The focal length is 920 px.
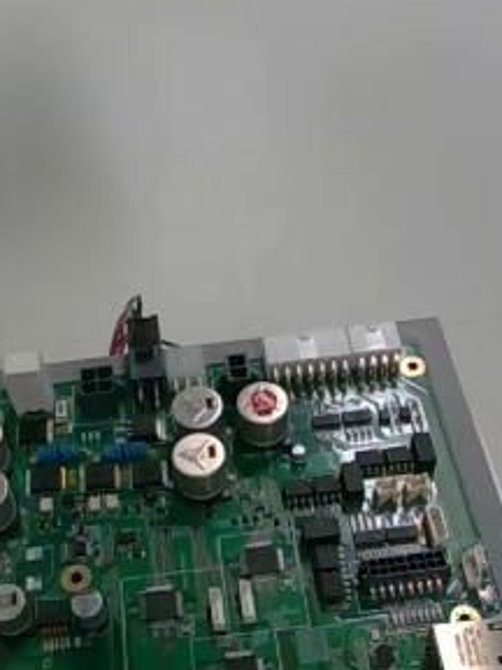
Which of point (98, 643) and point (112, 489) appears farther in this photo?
point (112, 489)

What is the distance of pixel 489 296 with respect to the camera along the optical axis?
0.565m

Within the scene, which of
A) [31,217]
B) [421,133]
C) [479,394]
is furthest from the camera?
[421,133]

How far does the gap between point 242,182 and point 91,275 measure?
0.428 ft

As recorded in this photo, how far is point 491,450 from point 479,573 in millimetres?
212

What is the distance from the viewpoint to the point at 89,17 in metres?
0.799

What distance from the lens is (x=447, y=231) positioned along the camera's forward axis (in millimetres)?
605

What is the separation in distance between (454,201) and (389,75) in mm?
153

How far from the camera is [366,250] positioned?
0.594 metres

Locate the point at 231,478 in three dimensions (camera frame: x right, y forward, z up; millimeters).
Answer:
(-7, 310, -49)

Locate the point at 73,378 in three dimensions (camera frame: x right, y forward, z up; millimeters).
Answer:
(-67, 342, -17)

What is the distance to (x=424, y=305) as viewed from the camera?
559 mm

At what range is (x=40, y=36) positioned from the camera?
2.565 feet

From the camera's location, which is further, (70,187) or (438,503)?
(70,187)

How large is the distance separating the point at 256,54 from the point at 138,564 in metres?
0.550

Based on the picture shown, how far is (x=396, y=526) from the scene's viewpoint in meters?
0.296

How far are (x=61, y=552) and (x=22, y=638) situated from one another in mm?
31

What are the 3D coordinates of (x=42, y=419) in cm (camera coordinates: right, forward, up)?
(-7.6, 32.8, -3.1)

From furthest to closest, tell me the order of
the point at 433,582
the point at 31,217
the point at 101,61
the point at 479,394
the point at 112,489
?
the point at 101,61, the point at 31,217, the point at 479,394, the point at 112,489, the point at 433,582

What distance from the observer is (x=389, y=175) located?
2.119 ft

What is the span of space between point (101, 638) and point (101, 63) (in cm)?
57.5

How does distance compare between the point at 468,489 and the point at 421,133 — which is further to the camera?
the point at 421,133

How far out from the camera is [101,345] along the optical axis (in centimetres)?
54.3
